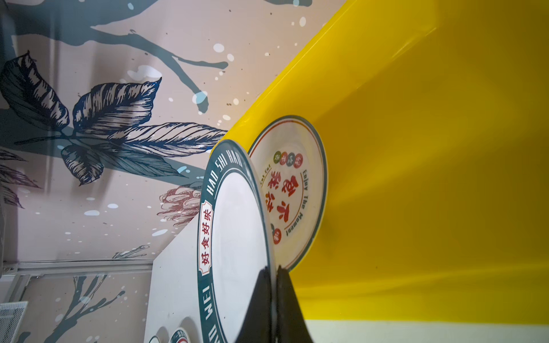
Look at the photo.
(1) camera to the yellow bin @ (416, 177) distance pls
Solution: The depth is 19.3 cm.
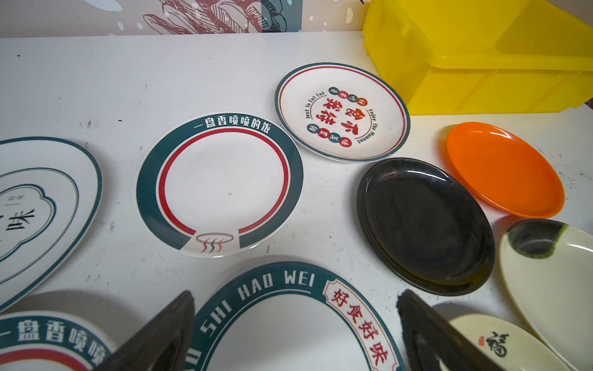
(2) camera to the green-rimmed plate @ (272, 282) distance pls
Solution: The depth is 18.8 cm.
